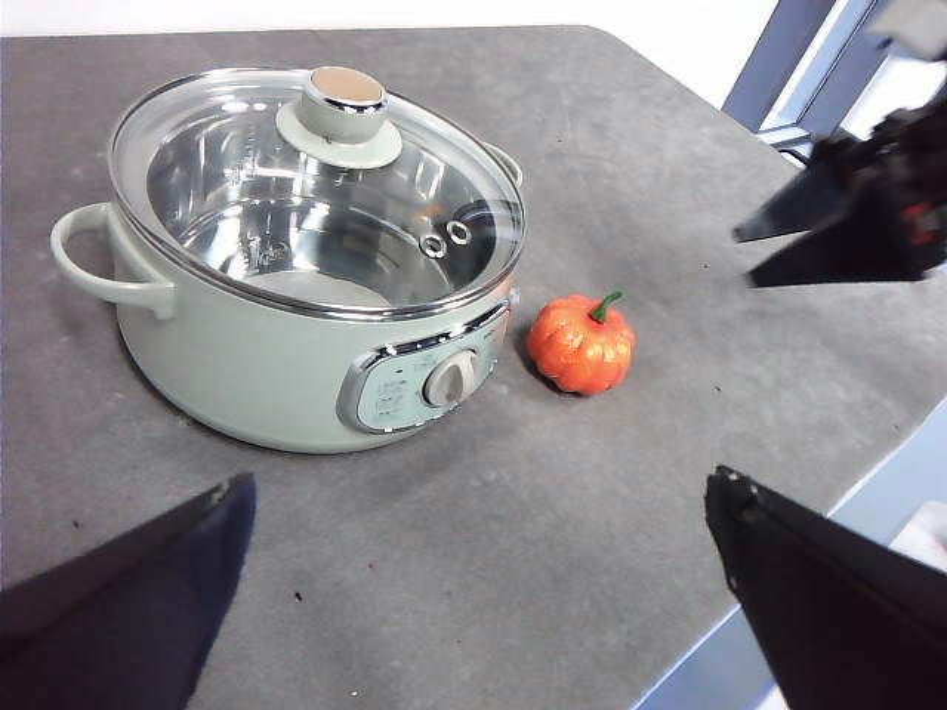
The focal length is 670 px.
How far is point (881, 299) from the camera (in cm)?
77.3
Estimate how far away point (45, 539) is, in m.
0.36
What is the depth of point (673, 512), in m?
0.48
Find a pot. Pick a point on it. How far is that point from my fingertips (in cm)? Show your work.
Where the fingertips would meet: at (483, 491), depth ≈ 13.3 cm
Pot: at (265, 369), depth ≈ 35.5 cm
Ahead = object depth - fingertip depth = 35.5 - 13.3 = 22.2 cm
Right of the fingertips ≈ -11.5 cm
Down from the fingertips ≈ -2.0 cm
Total distance = √(ahead² + right² + down²) = √(22.2² + (-11.5)² + (-2.0)²) = 25.1 cm
